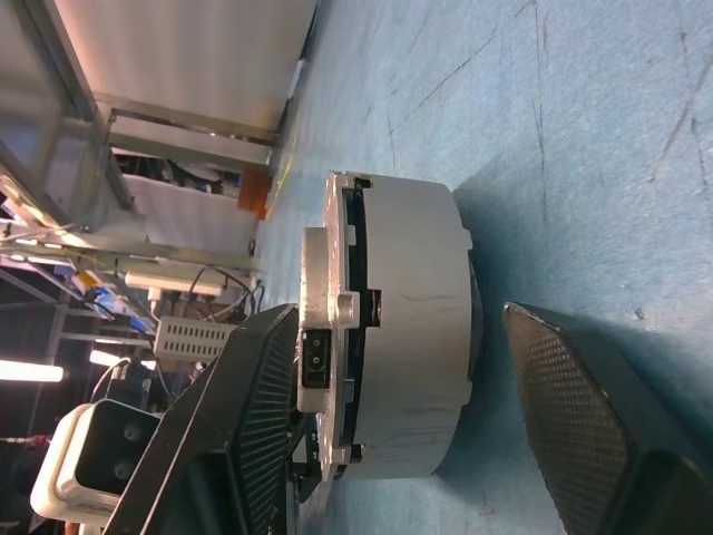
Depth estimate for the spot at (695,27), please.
8.0 centimeters.

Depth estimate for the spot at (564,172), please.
10.6 centimeters.

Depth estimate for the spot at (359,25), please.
35.4 centimeters.

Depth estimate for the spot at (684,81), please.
8.0 centimeters.

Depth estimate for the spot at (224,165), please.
110.1 centimeters.

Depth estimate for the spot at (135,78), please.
85.2 centimeters.

